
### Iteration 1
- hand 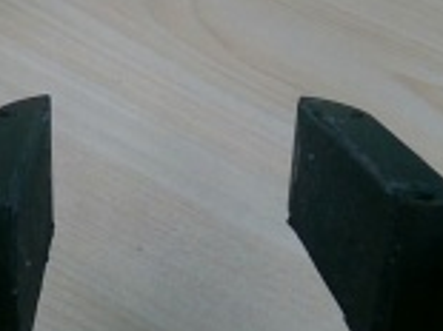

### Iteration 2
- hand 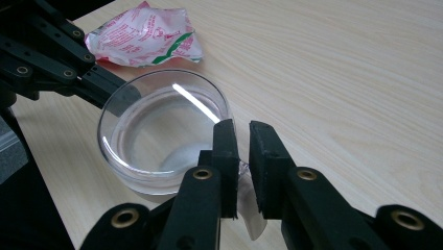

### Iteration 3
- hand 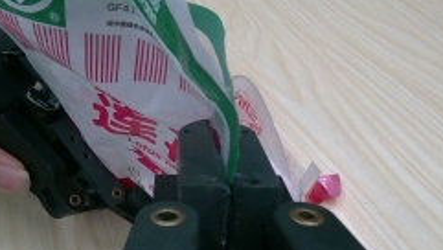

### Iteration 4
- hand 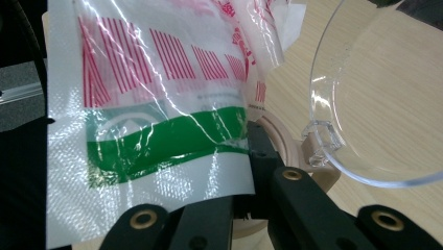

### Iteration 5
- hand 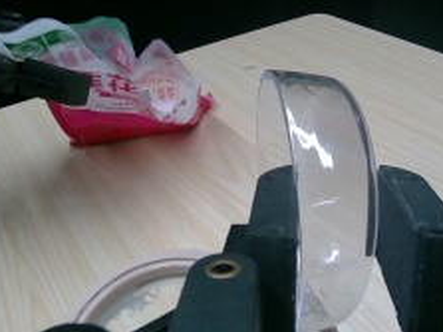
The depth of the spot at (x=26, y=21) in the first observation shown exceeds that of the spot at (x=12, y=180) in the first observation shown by 10.2 cm.
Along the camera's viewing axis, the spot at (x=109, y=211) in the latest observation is 37.1 cm out.
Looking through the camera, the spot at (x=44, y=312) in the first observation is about 13.7 cm away.
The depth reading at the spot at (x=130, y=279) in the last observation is 18.8 cm.
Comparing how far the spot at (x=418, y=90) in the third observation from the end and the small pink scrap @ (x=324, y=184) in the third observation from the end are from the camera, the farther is the spot at (x=418, y=90) in the third observation from the end.
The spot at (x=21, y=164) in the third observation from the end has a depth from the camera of 17.0 cm.
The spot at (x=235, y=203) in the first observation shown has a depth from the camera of 16.1 cm.
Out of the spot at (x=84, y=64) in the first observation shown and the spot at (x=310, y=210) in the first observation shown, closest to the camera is the spot at (x=310, y=210) in the first observation shown.
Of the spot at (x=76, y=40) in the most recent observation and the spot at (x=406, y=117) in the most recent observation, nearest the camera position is the spot at (x=76, y=40) in the most recent observation.
